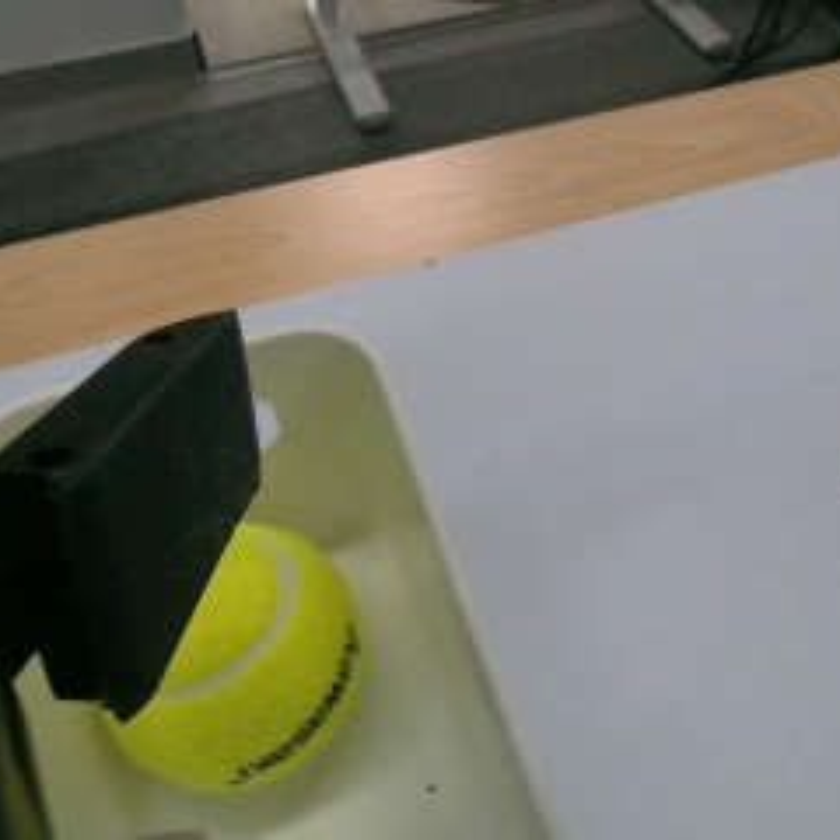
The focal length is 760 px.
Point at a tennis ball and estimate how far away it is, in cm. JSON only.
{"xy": [250, 708], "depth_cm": 18.3}
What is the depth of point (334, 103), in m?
1.535
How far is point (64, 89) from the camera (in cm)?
151.6
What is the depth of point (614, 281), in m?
0.336
